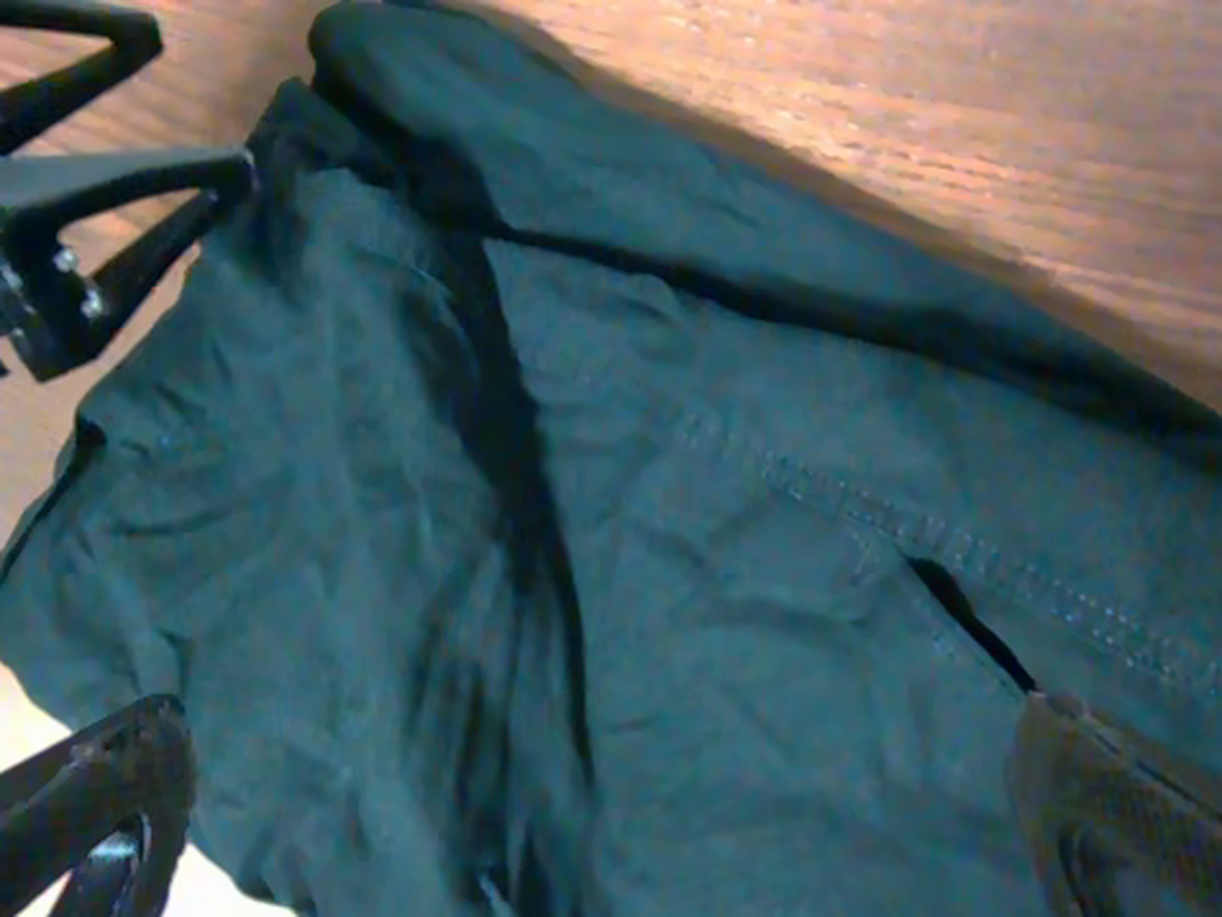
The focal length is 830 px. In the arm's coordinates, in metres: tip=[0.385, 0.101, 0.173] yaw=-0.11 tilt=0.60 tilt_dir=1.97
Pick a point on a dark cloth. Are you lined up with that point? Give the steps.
Dark cloth: at (708, 564)
Going straight down, the gripper lands at: (771, 621)
Gap right in the picture ≈ -0.019 m
Gap up in the picture ≈ 0.017 m
Picture right, in the arm's axes = (cos(yaw), sin(yaw)) = (cos(-0.11), sin(-0.11)) = (0.994, -0.110)
Picture up, in the arm's axes = (-sin(yaw), cos(yaw)) = (0.110, 0.994)
Move = gap right * picture right + gap up * picture up = -0.019 * (0.994, -0.110) + 0.017 * (0.110, 0.994) = (-0.017, 0.019) m
Target = tip + move = (0.385, 0.101) + (-0.017, 0.019) = (0.368, 0.120) m
Length of the move = sqrt((-0.017)^2 + 0.019^2) = 0.025 m
Lined up (within 0.02 m)? 0.025 >= 0.02, so no
